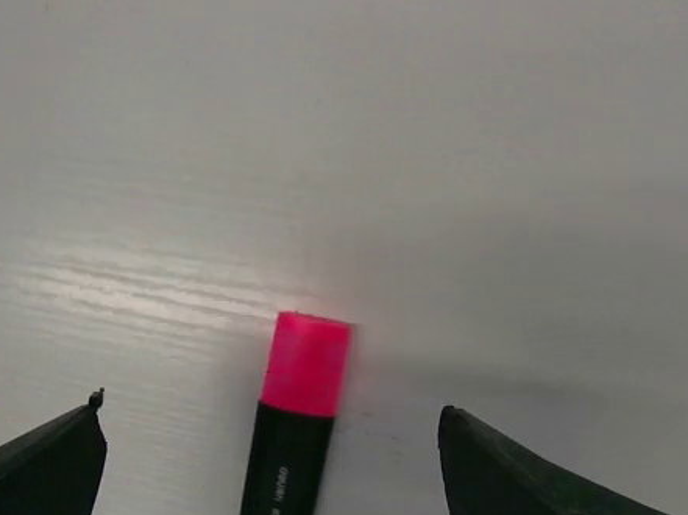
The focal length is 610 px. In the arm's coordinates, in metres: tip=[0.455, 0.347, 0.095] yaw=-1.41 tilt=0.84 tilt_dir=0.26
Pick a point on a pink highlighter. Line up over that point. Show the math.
Pink highlighter: pixel (301, 390)
Spot straight below the gripper: (296, 394)
Offset right in the image ≈ 0.001 m
Offset up in the image ≈ 0.001 m
Image right, in the arm's axes = (cos(yaw), sin(yaw)) = (cos(-1.41), sin(-1.41)) = (0.160, -0.987)
Image up, in the arm's axes = (-sin(yaw), cos(yaw)) = (0.987, 0.160)
Move = offset right * image right + offset up * image up = 0.001 * (0.160, -0.987) + 0.001 * (0.987, 0.160) = (0.001, -0.001) m
Target = tip + move = (0.455, 0.347) + (0.001, -0.001) = (0.456, 0.346) m
Distance to move = sqrt(0.001^2 + (-0.001)^2) = 0.001 m
Lined up already (within 0.02 m)? 0.001 < 0.02, so yes
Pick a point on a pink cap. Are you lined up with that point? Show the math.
Pink cap: pixel (308, 355)
Spot straight below the gripper: (296, 394)
Offset right in the image ≈ 0.004 m
Offset up in the image ≈ 0.013 m
Image right, in the arm's axes = (cos(yaw), sin(yaw)) = (cos(-1.41), sin(-1.41)) = (0.160, -0.987)
Image up, in the arm's axes = (-sin(yaw), cos(yaw)) = (0.987, 0.160)
Move = offset right * image right + offset up * image up = 0.004 * (0.160, -0.987) + 0.013 * (0.987, 0.160) = (0.013, -0.002) m
Target = tip + move = (0.455, 0.347) + (0.013, -0.002) = (0.468, 0.345) m
Distance to move = sqrt(0.013^2 + (-0.002)^2) = 0.013 m
Lined up (within 0.02 m)? 0.013 < 0.02, so yes
